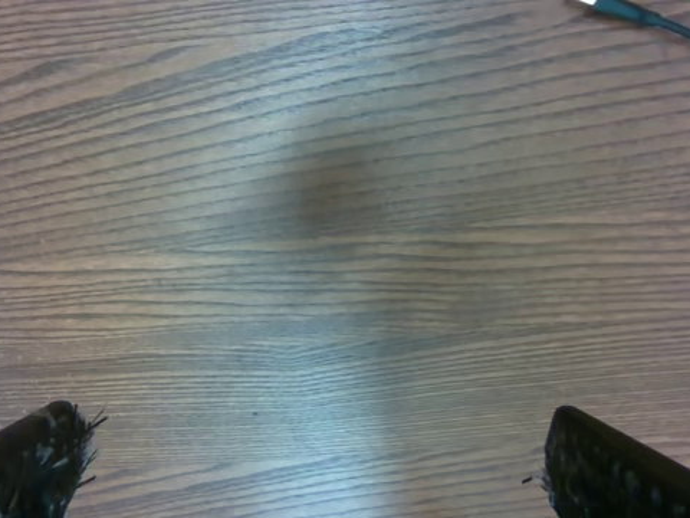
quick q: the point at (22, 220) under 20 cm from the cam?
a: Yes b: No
b
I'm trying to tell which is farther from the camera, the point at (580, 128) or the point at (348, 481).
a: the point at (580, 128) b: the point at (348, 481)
b
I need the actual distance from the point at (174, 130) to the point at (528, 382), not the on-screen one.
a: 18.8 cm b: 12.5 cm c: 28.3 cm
c
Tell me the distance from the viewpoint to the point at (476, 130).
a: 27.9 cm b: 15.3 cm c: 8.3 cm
a
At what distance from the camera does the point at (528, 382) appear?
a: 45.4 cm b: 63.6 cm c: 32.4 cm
c
